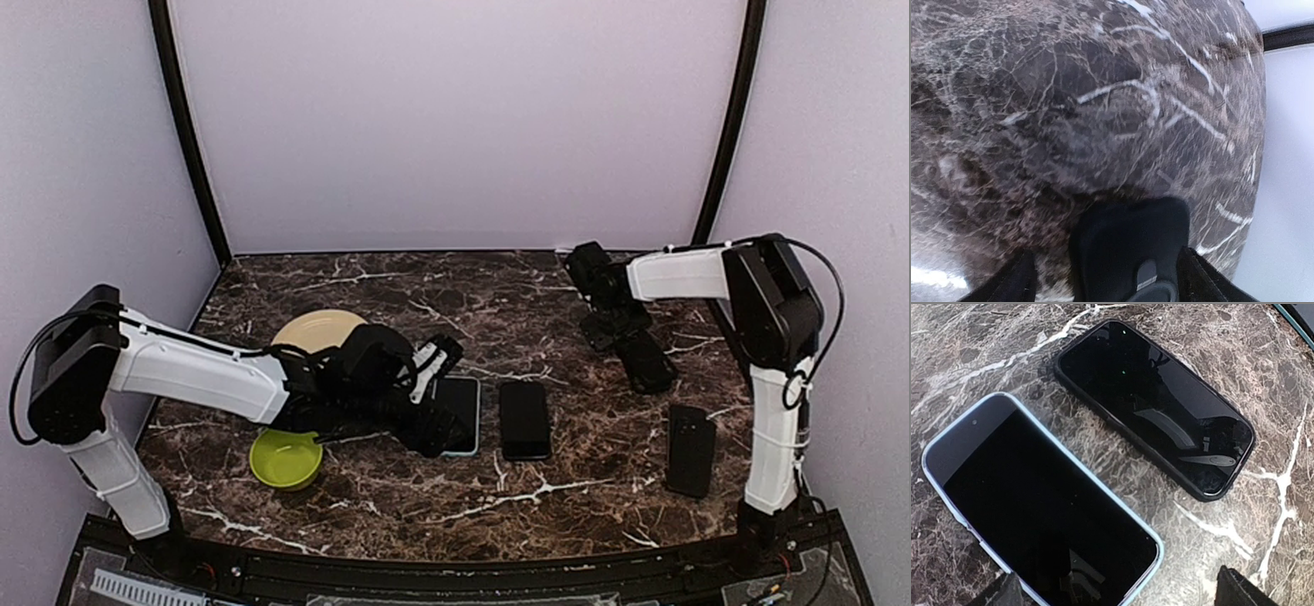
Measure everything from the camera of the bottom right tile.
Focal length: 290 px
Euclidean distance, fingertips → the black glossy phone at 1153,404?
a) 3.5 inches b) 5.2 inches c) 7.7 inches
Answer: b) 5.2 inches
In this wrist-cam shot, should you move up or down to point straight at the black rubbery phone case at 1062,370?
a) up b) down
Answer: a) up
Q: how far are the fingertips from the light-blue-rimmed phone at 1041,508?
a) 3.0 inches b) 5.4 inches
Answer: a) 3.0 inches
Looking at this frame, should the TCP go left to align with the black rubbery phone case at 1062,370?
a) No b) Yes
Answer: b) Yes
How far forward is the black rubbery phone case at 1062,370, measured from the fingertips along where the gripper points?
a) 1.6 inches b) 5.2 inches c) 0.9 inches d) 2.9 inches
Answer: b) 5.2 inches
